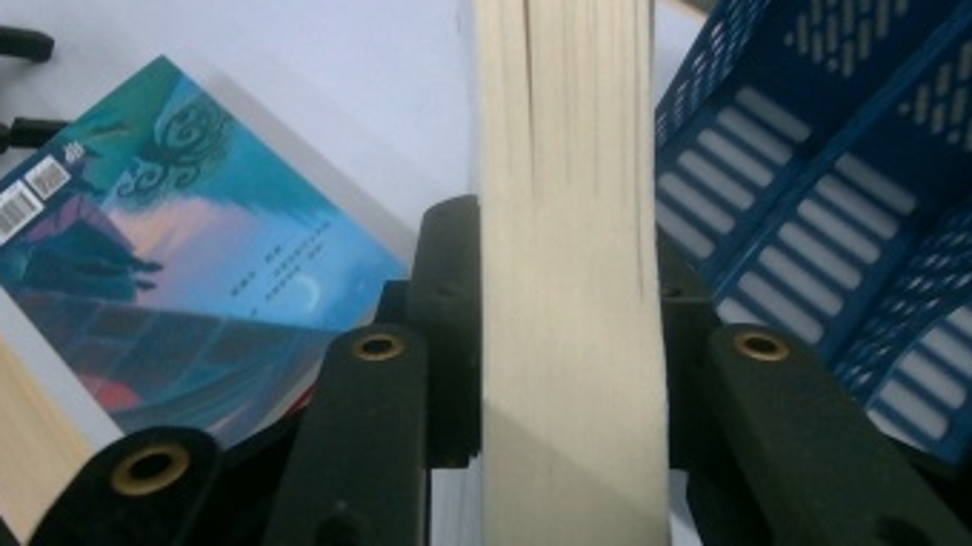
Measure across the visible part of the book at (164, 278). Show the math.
Actual size ≈ 16.7 cm
Opposite edges: (66, 360), (295, 170)
Size in the image = √((295 − 66)² + (360 − 170)²) = 298 px
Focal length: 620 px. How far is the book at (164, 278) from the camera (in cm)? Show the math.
Distance from the camera = focal length × actual size ÷ size in the image = 620 × 16.7 ÷ 298 = 34.7 cm
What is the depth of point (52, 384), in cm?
38.4
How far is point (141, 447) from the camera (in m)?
0.06
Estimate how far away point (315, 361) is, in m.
0.34
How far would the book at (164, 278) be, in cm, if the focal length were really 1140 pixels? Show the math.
Distance from the camera = focal length × actual size ÷ size in the image = 1140 × 16.7 ÷ 298 = 63.9 cm
